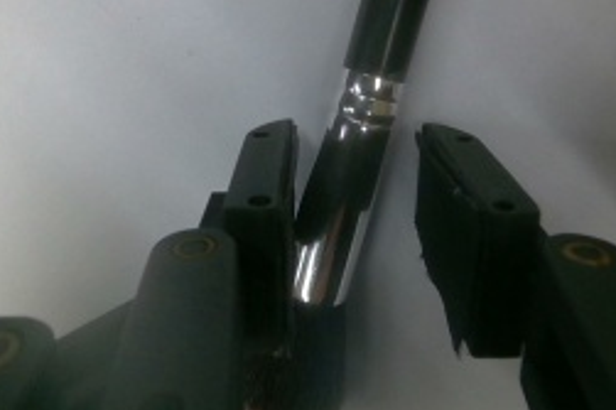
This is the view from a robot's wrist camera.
**Question:** What does the shiny metal ferrule measure across?
**Answer:** Approximately 1.1 centimeters.

**Question:** Okay, and how long is the shiny metal ferrule?
**Answer:** It measures roughly 3.9 centimeters.

**Question:** Now find how far the bristles seen at column 300, row 389 is from the shiny metal ferrule seen at column 349, row 197.
**Answer:** 3.5 centimeters or so.

**Question:** Find the depth of the shiny metal ferrule.
**Answer:** I'd estimate 8.8 centimeters.

